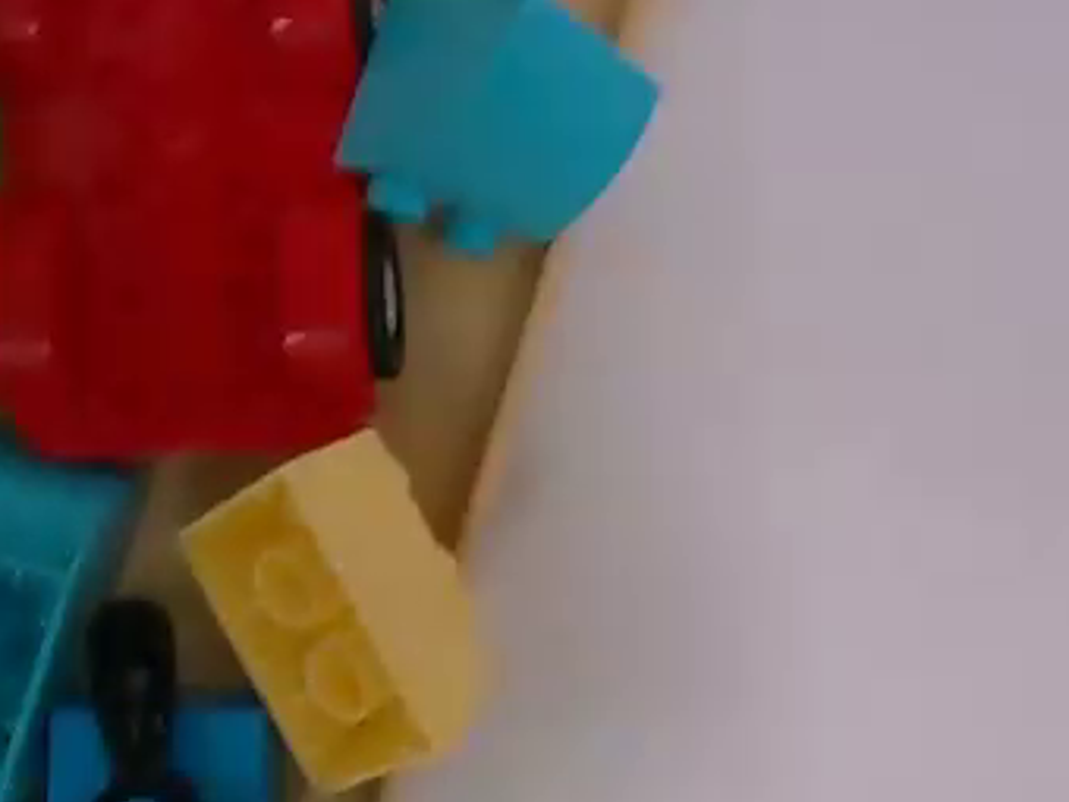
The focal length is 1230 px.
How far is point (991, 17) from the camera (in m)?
0.228
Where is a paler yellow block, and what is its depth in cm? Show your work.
Position in the image: (341, 618)
Opposite edges: (269, 472), (430, 757)
Apparent size = sqrt((430 - 269)**2 + (757 - 472)**2) = 327 px
Actual size ~ 4.7 cm
Distance from the camera = focal length * actual size / apparent size = 1230 * 4.7 / 327 = 17.7 cm
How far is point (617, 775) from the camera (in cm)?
22.1
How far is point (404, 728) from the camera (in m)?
0.185
